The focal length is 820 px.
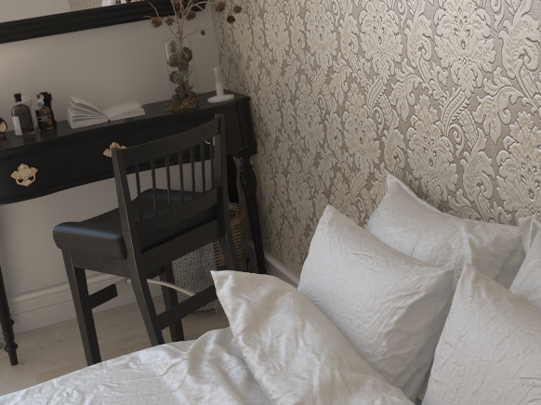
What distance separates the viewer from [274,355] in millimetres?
1651

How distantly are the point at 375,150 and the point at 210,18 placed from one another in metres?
1.42

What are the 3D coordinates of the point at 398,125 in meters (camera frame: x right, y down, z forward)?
(0.32, -0.19, 2.07)

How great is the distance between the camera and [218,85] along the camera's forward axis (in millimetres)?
3147

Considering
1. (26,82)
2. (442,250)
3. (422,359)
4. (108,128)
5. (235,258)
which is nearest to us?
(422,359)

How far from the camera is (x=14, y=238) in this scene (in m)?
3.30

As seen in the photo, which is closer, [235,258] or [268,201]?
[235,258]

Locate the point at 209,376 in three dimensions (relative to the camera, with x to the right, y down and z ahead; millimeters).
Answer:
(-122, 345, 1664)

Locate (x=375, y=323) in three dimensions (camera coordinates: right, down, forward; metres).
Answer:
(0.20, 0.23, 1.61)

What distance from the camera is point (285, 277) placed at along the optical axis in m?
3.22

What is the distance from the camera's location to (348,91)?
2298 mm

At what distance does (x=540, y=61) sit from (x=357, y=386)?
2.20 ft

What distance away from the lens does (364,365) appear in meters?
1.54

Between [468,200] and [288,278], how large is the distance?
144 cm

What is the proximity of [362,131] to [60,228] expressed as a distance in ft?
3.37

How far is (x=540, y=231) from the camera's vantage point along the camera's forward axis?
1524mm

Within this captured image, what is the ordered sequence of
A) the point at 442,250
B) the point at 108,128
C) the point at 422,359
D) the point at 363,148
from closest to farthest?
the point at 422,359 → the point at 442,250 → the point at 363,148 → the point at 108,128

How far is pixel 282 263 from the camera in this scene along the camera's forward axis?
3259 millimetres

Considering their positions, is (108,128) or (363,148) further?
(108,128)

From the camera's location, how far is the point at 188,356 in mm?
1753

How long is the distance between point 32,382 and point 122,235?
0.83m

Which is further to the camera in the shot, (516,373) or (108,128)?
(108,128)

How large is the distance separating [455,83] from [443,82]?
0.15ft
